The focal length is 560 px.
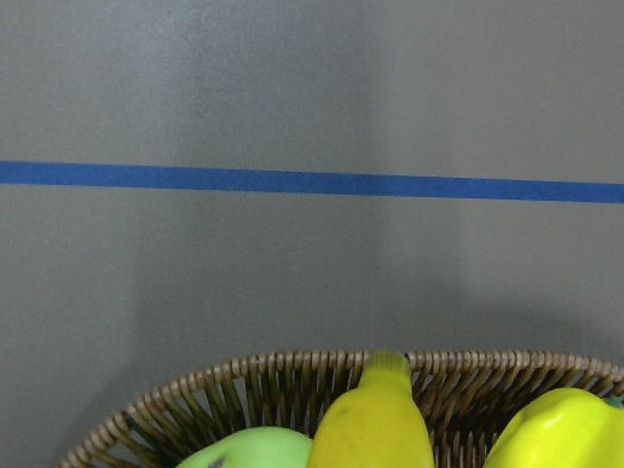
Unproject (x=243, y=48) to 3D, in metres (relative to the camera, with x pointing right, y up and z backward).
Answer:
(-0.032, 0.088, -0.266)

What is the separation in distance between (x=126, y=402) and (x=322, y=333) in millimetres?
89

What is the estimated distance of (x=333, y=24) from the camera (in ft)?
0.903

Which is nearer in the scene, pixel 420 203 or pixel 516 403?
pixel 516 403

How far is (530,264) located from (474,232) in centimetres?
3.2

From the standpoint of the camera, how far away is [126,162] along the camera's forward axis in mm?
249

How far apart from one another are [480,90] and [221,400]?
0.637 ft

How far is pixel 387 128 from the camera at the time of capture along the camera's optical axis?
272 mm

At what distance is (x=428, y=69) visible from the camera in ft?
0.918

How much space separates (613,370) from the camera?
0.221 metres

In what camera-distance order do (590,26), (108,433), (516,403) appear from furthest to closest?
(590,26) → (516,403) → (108,433)

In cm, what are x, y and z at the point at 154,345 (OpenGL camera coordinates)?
(-6.8, -4.8, -23.9)

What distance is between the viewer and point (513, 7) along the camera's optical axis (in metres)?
0.292

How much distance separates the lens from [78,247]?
24.0 cm

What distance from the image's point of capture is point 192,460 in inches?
7.69

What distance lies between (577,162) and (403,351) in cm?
13.3

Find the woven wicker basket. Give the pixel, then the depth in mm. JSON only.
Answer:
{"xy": [282, 383], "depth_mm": 212}

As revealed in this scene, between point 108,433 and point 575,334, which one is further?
point 575,334
